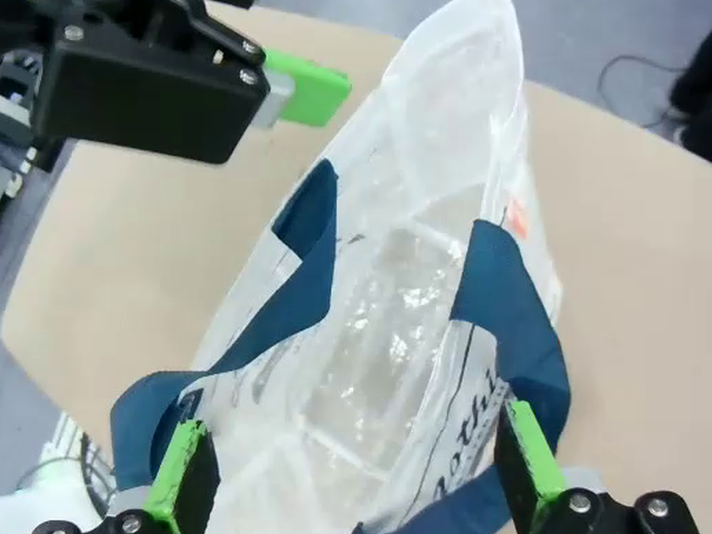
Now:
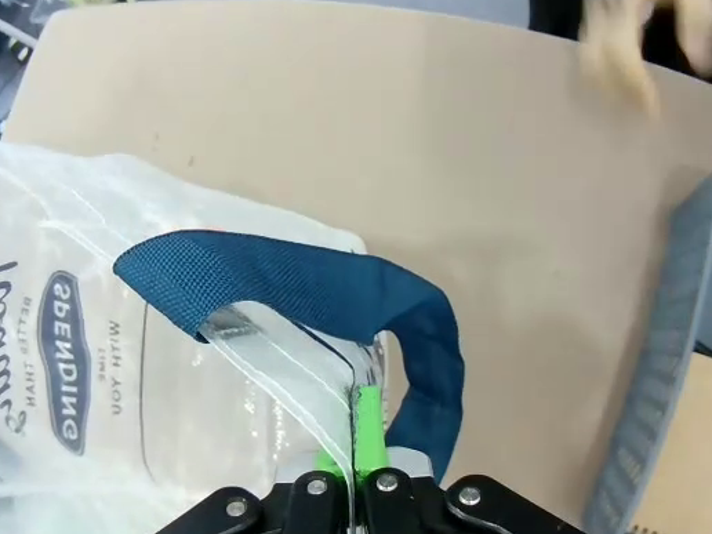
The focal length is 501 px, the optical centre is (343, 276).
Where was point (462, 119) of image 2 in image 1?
[563, 189]
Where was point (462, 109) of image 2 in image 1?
[564, 180]
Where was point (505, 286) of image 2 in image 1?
[578, 340]
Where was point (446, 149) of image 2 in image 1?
[545, 213]
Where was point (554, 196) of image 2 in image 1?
[630, 271]
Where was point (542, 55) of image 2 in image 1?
[639, 146]
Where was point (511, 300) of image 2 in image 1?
[581, 353]
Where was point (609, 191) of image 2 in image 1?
[675, 274]
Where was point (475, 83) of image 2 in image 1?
[578, 159]
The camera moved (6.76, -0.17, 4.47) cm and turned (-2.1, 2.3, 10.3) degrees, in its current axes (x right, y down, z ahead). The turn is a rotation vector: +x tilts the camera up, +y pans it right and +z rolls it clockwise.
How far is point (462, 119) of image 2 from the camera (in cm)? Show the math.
Match in image 1: (563, 189)
Lens distortion: too large to triangulate
Estimated depth: about 36.9 cm
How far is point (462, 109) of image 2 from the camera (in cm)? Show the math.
Match in image 1: (564, 180)
Lens distortion: too large to triangulate
Estimated depth: about 37.0 cm
